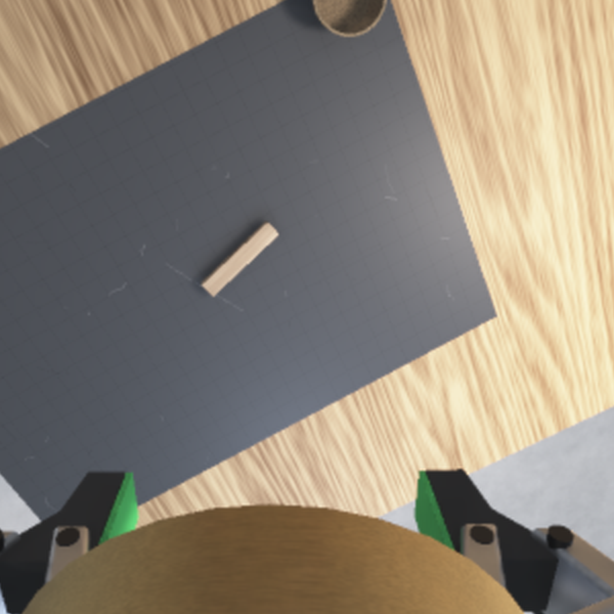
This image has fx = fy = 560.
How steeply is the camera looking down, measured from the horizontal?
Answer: 67 degrees
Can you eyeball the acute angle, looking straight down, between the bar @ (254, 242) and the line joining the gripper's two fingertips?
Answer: 41 degrees
